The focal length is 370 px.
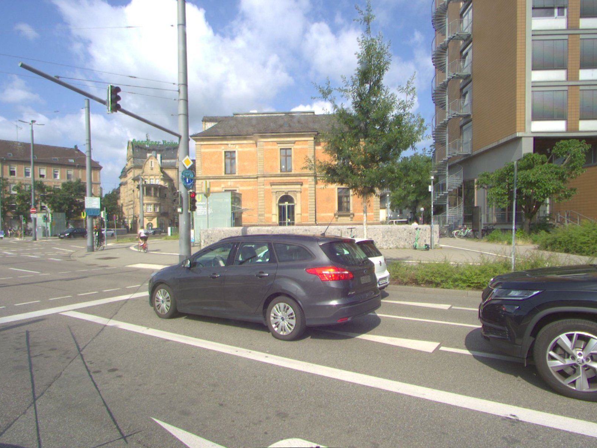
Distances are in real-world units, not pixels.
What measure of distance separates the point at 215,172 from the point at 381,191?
31.1 m

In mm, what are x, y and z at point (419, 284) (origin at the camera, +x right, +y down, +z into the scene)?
(3262, 1575, 9853)

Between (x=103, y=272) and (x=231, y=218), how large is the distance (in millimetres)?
16754

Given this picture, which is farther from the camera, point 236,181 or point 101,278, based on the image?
point 236,181

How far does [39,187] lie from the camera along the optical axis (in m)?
73.5

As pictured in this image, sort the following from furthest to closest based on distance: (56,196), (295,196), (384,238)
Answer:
1. (56,196)
2. (295,196)
3. (384,238)

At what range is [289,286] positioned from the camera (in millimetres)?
5110

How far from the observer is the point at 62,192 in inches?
2941

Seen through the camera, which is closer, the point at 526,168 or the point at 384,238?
the point at 384,238

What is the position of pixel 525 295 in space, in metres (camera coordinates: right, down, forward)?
(2.32, 0.71, 3.74)

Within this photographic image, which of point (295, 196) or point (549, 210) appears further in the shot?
point (295, 196)

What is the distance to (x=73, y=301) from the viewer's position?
8.22m

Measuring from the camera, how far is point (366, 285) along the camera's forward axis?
5.46 m

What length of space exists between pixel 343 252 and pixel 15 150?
96.9 m

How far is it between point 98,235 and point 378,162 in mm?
23930

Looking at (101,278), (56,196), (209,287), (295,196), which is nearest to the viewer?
(209,287)

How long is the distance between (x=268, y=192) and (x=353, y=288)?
34.5m

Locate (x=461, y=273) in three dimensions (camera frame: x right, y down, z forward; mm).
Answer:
(4161, 1229, 9346)

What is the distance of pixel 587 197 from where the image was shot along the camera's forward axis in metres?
25.7

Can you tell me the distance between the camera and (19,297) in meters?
8.69

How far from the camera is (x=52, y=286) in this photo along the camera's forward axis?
10453 millimetres

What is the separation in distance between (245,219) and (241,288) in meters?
34.9

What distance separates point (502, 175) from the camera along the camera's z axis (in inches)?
1053
